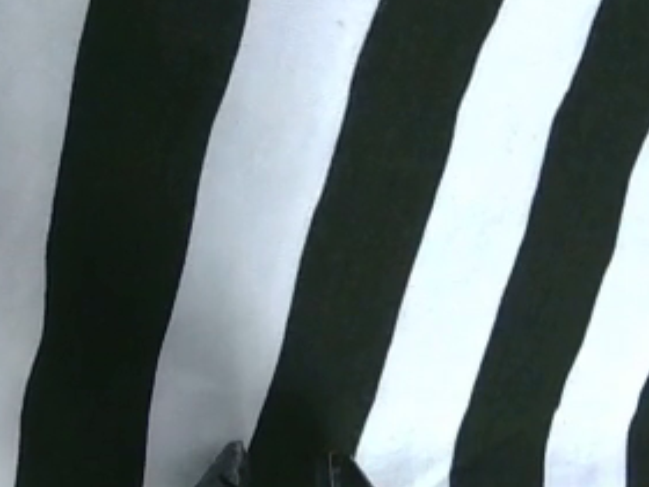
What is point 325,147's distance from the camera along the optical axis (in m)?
0.133

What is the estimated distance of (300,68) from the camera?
0.129 metres

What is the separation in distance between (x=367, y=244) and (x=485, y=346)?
0.031 m

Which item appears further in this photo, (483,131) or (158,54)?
(483,131)

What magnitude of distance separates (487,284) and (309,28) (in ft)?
0.171

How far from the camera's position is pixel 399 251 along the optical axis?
5.65 inches

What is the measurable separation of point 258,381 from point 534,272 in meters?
0.051

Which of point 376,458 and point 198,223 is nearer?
point 198,223

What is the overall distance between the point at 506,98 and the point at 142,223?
5.9 centimetres

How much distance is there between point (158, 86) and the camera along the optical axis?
0.123 meters

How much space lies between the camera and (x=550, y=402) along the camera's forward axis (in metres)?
0.166

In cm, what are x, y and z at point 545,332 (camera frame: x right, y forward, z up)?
(3.9, 16.0, -1.6)

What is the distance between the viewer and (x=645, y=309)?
168 mm

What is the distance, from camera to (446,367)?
0.154 meters

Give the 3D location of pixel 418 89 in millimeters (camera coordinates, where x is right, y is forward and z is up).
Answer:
(14, 138, 22)

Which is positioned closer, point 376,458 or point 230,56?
point 230,56

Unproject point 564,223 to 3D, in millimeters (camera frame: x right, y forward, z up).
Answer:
(40, 155, 3)

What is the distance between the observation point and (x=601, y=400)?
17.1 cm

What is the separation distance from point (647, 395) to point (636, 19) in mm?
70

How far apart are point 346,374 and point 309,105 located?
4.3 centimetres

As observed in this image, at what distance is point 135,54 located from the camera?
0.121 metres
